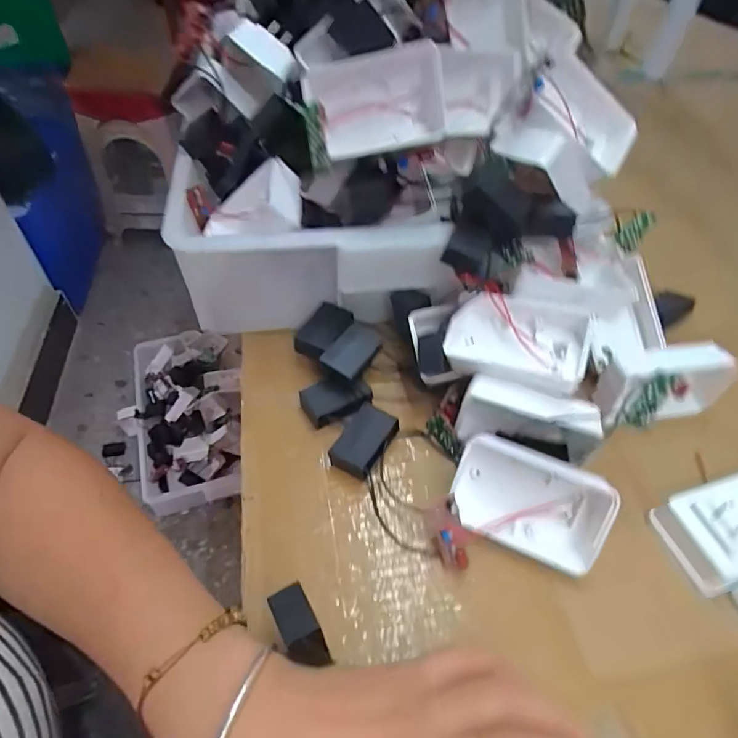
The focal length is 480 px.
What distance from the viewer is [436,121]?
0.335 metres

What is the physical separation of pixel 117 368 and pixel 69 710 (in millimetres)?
1225

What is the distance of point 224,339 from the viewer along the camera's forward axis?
1253 mm

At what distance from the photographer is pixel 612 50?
1.017 metres

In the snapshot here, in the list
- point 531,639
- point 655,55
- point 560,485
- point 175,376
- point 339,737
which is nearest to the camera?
point 339,737

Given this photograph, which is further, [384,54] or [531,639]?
[384,54]

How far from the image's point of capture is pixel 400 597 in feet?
0.910

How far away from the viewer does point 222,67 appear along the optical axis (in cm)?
41.1

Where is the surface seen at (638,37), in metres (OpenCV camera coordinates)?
(0.571, -0.701, 1.013)

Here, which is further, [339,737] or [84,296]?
[84,296]

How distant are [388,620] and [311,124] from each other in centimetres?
30.4

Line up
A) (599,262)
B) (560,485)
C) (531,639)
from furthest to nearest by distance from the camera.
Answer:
(599,262), (560,485), (531,639)

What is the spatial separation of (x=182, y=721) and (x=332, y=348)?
0.229 meters

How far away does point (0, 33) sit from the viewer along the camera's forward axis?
1.776m

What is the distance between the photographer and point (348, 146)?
1.053 feet

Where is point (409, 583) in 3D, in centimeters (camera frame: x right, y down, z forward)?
(2.4, 12.7, 28.3)

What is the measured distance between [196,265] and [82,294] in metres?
1.489

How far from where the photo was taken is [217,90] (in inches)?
16.46

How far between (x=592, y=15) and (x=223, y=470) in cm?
127.9

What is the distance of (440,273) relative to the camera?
0.359m

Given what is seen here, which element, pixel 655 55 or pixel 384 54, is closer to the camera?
pixel 384 54

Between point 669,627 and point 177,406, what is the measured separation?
104.6 cm

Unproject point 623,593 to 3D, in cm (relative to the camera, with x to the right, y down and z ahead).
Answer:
(15.3, 13.5, 28.7)
